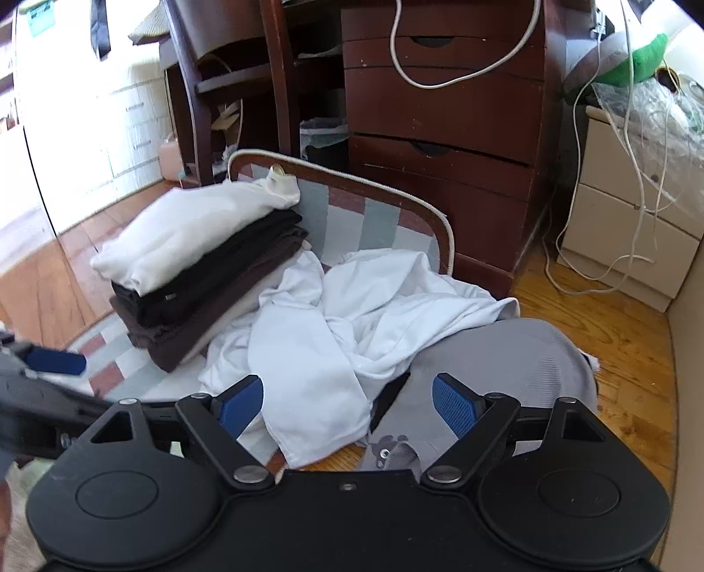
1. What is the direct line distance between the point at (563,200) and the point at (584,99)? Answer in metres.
roughly 0.435 metres
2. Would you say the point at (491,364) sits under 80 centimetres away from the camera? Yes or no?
yes
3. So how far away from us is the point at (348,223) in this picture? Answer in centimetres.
roughly 60.8 centimetres
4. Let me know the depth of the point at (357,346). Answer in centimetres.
roughly 40.5 centimetres
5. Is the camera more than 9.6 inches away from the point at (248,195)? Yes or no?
yes
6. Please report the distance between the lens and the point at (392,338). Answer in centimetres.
roughly 39.1 centimetres
